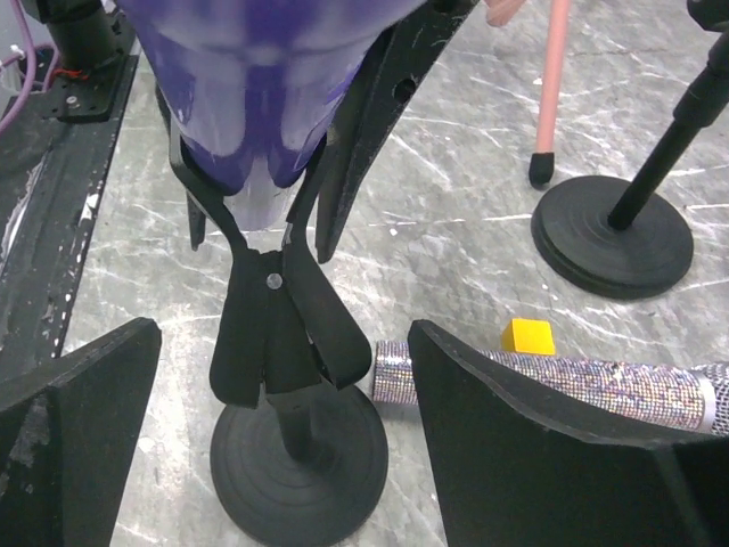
(1) Figure out whether the glittery copper microphone at (707, 398) lies left or right of the hand. Tell me briefly.
Solution: From what I can see, right.
(2) Tell me the sideways distance I'd have to cover to line up with the clip stand at (299, 449). Answer in a sentence.
Solution: My estimate is 0.5 centimetres to the right.
(3) How far apart are the jaw tips and the black round-based stand at (299, 500)? Tell me briefly.
Solution: 18.3 centimetres.
(4) Going 2.8 centimetres along the direction the fingers point: short of the glittery copper microphone at (707, 398) still? (Y/N)
Solution: Y
